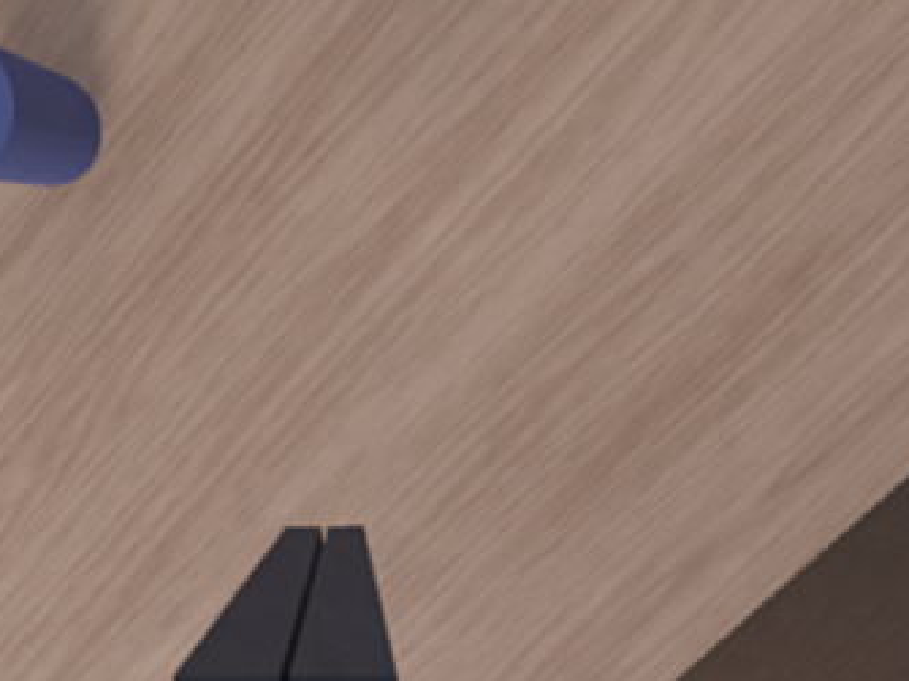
Operator: how far should the hand go to the side and up or down to be in front of the surface at (875, 248)
(in inches) Roughly is fine.
Robot: right by 5 and up by 2
Operator: How far does the hand need to go straight ahead to be even with the surface at (875, 248) in inches? Roughly is fine. Just the number.
Robot: 2
Operator: Estimate the sideways and vertical offset of the surface at (826, 310) from the gripper's line of sight. (in inches) Roughly is fine.
Robot: right by 5 and up by 1
